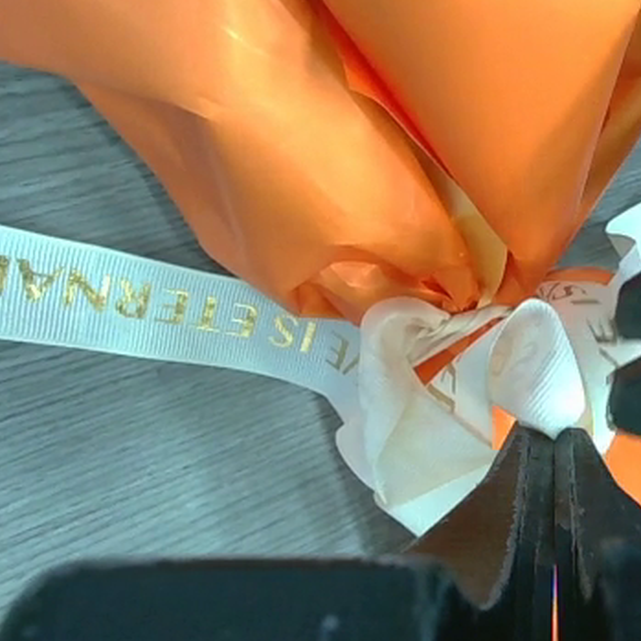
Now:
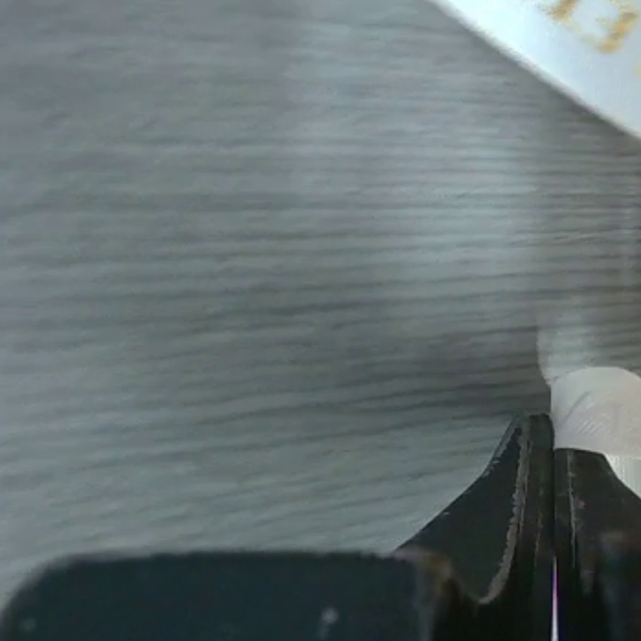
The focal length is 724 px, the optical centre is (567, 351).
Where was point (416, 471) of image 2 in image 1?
out of view
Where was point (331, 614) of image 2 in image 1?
on the gripper
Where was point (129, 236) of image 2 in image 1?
out of view
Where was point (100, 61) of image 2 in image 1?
out of view
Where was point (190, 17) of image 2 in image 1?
out of view
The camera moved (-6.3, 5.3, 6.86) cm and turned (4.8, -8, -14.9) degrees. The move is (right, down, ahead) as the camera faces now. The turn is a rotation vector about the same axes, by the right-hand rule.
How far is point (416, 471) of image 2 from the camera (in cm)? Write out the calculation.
In image 1: out of view, so can't triangulate
Depth: about 14.7 cm
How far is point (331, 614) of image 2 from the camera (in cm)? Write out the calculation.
In image 1: it moves with the camera, so can't triangulate
Depth: about 3.2 cm
